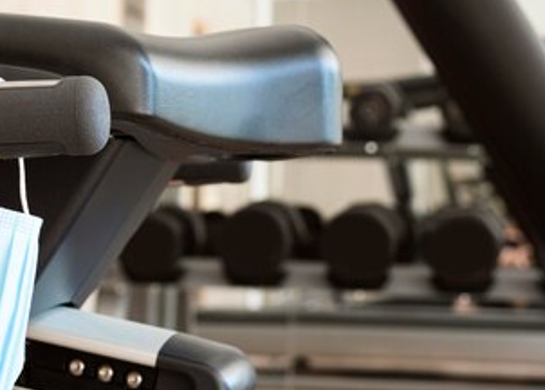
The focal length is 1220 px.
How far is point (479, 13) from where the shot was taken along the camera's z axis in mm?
1212

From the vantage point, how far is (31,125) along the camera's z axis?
0.70 metres

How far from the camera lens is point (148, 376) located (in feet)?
2.69

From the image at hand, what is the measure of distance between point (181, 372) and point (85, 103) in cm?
22

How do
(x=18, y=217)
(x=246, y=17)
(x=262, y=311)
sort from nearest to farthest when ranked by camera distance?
1. (x=18, y=217)
2. (x=246, y=17)
3. (x=262, y=311)

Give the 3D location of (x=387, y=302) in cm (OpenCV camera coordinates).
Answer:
(52, 49, 554)

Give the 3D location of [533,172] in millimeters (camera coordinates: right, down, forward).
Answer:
(262, -22, 1231)

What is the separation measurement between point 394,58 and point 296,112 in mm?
3253

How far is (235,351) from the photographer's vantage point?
0.85 metres

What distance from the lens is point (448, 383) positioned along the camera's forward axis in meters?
4.71

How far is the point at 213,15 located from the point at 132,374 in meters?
3.30

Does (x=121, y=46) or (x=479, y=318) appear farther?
(x=479, y=318)

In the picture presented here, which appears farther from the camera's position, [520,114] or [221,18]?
[221,18]

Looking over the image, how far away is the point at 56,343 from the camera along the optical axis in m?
0.82

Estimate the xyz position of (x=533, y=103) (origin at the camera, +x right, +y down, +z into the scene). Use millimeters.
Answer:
(258, -90, 1218)

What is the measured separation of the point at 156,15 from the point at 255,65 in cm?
351

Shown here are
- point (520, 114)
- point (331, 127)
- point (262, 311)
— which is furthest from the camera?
point (262, 311)

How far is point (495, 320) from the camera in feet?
16.3

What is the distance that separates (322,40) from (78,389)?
0.33m

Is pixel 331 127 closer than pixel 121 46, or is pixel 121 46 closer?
pixel 121 46

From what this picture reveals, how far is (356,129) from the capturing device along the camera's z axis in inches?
131

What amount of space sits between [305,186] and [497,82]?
312 cm

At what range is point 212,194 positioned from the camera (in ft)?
14.9
